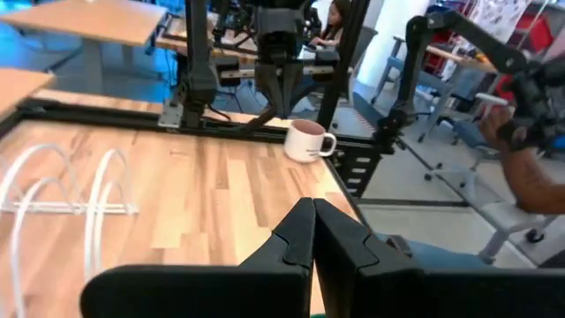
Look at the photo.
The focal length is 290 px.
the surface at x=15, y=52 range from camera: 2.837 meters
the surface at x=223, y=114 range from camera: 0.865 meters
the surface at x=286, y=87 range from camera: 0.412 meters
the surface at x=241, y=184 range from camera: 0.637 meters
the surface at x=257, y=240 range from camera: 0.512 meters
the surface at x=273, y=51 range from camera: 0.412 meters
